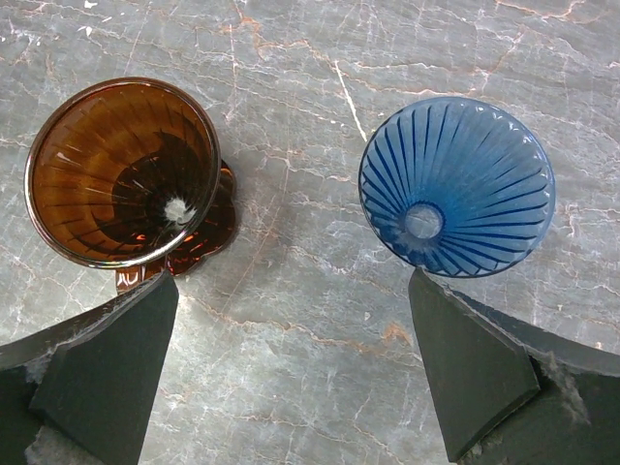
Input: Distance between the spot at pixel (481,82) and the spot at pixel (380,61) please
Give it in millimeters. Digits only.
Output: 75
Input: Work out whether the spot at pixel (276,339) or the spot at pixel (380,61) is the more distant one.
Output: spot at pixel (380,61)
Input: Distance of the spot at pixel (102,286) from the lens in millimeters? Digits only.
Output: 284
